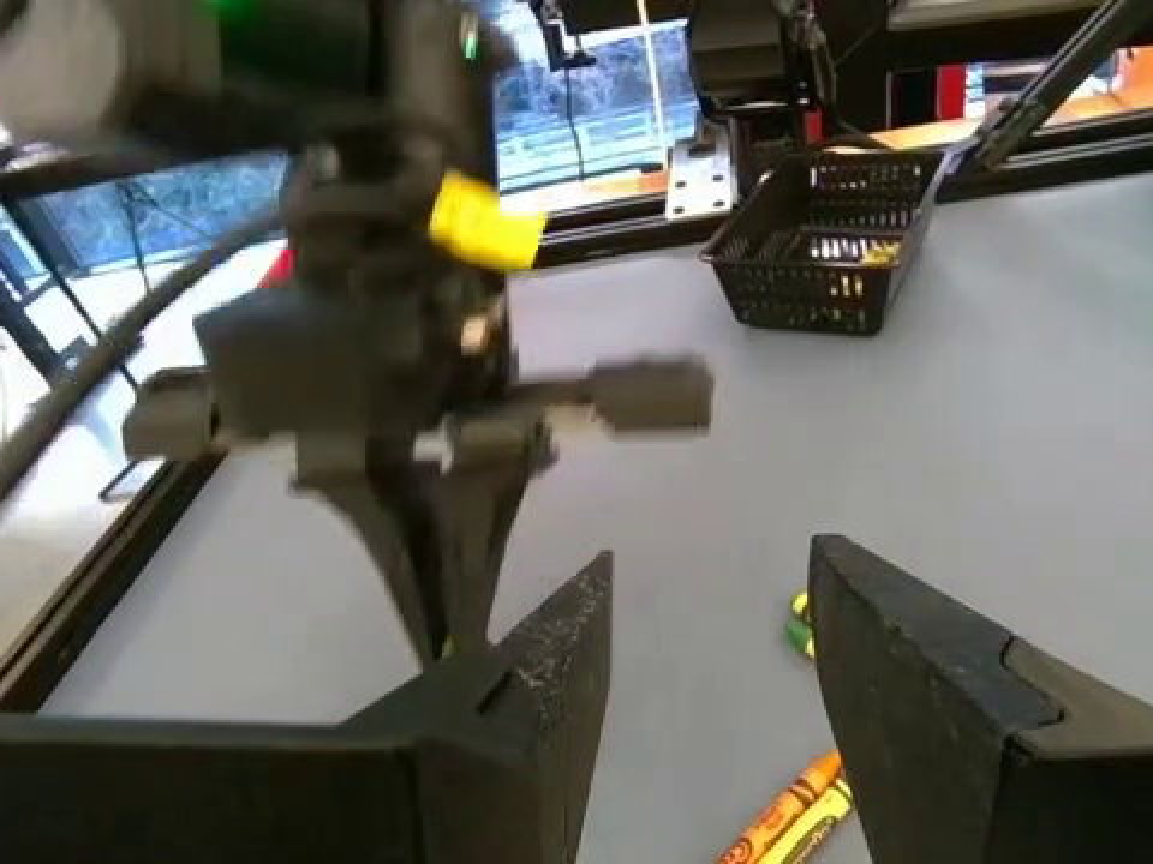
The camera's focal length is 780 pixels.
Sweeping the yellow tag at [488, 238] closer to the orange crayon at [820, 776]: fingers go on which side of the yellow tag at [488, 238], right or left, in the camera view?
left
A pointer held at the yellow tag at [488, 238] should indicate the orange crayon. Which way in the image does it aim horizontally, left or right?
right
